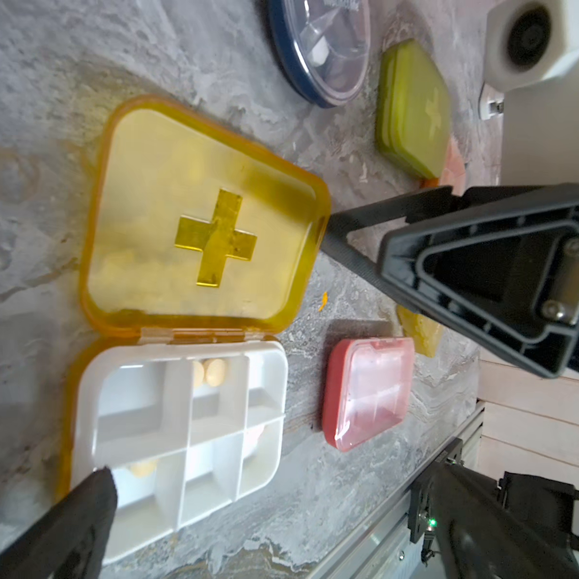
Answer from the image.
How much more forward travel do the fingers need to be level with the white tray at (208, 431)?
Still 1.1 inches.
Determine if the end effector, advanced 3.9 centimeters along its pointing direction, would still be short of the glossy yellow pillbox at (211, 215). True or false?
true
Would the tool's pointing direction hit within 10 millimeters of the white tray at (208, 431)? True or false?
false
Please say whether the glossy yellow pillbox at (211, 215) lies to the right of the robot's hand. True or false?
false
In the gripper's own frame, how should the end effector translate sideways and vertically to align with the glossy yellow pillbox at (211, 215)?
You'd move 1.0 inches to the left and 2.1 inches up.
